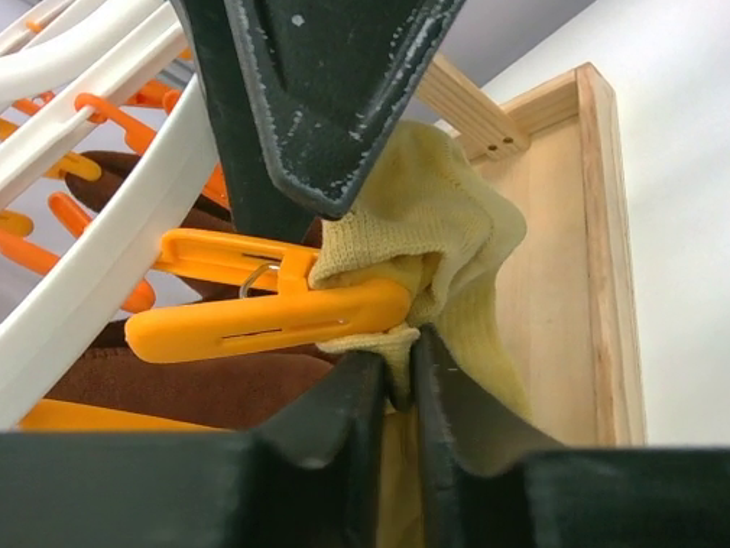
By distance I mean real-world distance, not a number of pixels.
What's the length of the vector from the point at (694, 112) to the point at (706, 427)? Just about 27.6 cm.
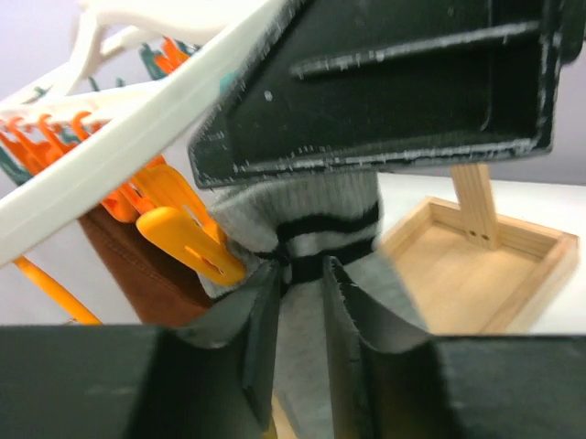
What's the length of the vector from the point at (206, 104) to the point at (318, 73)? Just about 4.2 cm.
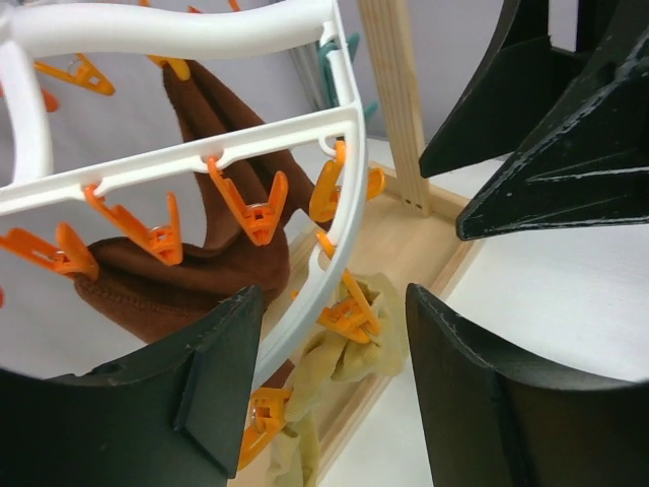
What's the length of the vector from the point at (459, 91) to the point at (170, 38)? Just about 56.0 cm.
